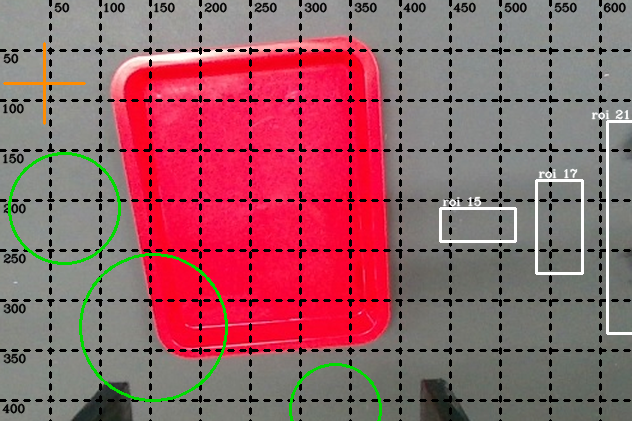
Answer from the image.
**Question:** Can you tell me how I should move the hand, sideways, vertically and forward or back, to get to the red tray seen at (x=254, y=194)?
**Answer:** left: 5.0cm; up: 6.3cm; forward: 38.9cm

